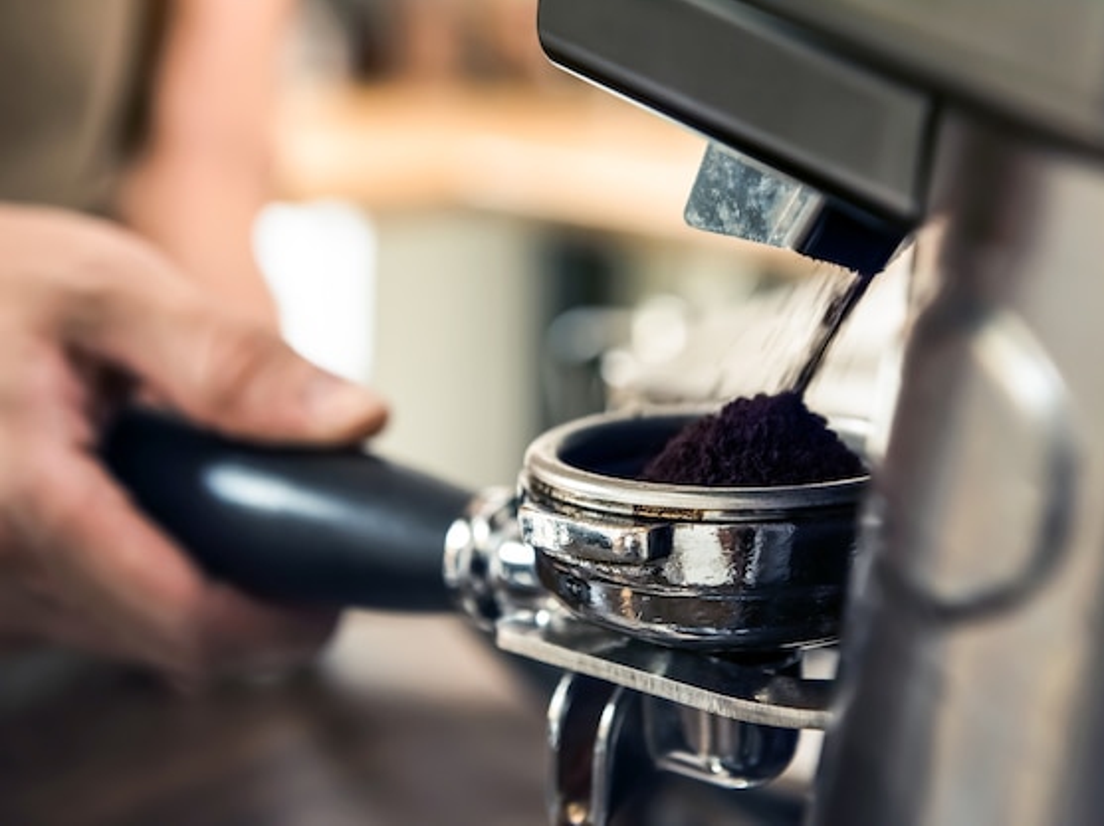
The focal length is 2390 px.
Operator: Roughly how far is the spot at pixel x=1025, y=696 from the stainless steel basket rim at pixel x=668, y=496 in the actual scene, in cm?
Robot: approx 8.8cm
Operator: Roughly how far is the spot at pixel x=1027, y=58 from the portafilter basket at pixel x=682, y=539 in the actual scene, in cm?
Robot: approx 12.0cm
Operator: Roughly how far is the spot at pixel x=813, y=121 from the spot at pixel x=579, y=577 in the actual scene, in cm?
Robot: approx 10.7cm
Operator: For this image, determine the depth of the portafilter basket at pixel x=682, y=539. Measure in cm.
Robot: About 46.9cm.
Operator: depth from camera for the stainless steel basket rim at pixel x=668, y=496
Measure in cm.
Robot: Its depth is about 47.0cm.
